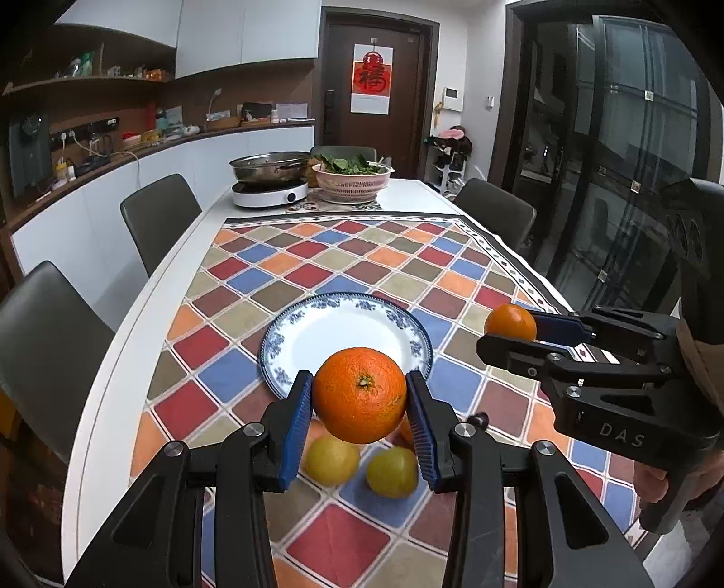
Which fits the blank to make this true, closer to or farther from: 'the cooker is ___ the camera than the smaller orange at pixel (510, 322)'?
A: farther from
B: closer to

A

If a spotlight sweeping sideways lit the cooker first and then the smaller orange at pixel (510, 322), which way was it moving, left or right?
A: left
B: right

B

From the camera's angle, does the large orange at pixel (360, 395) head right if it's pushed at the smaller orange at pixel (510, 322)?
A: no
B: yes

B

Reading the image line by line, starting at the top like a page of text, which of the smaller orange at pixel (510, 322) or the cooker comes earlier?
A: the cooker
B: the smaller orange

A

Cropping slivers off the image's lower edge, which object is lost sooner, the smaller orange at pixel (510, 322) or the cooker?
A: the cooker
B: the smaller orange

B

